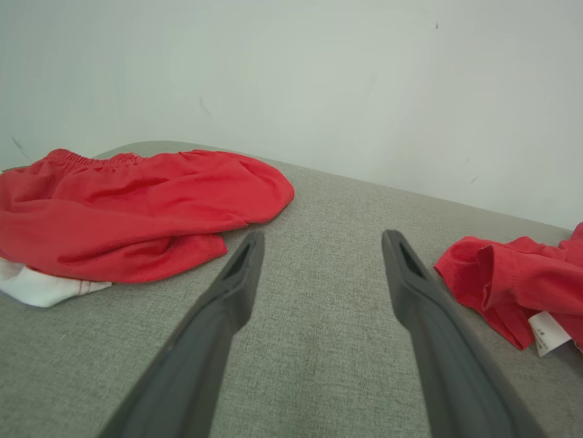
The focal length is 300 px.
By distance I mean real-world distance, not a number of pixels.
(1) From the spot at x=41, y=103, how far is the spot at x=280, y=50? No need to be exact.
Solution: Around 53 centimeters
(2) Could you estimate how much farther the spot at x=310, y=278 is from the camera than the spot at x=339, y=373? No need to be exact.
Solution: Around 6 centimeters
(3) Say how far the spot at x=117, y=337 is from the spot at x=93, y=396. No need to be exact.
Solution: Around 3 centimeters
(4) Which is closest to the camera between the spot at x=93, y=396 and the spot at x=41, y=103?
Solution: The spot at x=93, y=396
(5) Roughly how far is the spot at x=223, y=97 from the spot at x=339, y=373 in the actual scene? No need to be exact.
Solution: Around 55 centimeters
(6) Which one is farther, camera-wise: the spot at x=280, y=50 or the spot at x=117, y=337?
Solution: The spot at x=280, y=50
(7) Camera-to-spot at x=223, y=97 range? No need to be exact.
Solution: Around 58 centimeters
